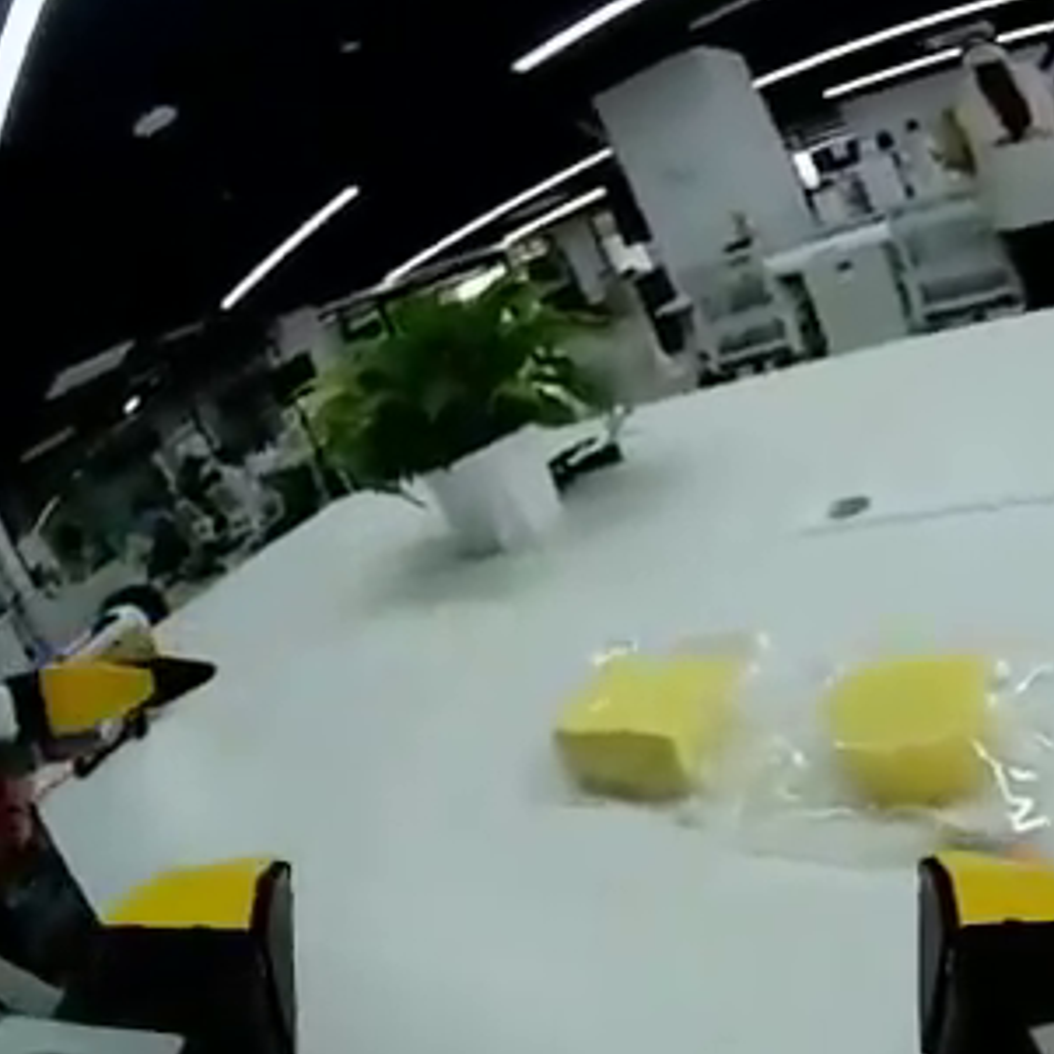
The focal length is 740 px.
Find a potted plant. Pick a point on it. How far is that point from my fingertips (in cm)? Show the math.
Where the fingertips would meet: pixel (664, 848), depth ≈ 12.8 cm
Potted plant: pixel (432, 400), depth ≈ 76.7 cm
Forward = object depth - fingertip depth = 76.7 - 12.8 = 63.9 cm
Right of the fingertips ≈ -19.4 cm
Down from the fingertips ≈ -21.1 cm
Distance = sqrt(forward^2 + right^2 + down^2) = sqrt(63.9^2 + (-19.4)^2 + (-21.1)^2) = 70.0 cm
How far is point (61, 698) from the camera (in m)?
0.224
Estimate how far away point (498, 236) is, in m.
5.597
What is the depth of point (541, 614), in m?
0.685
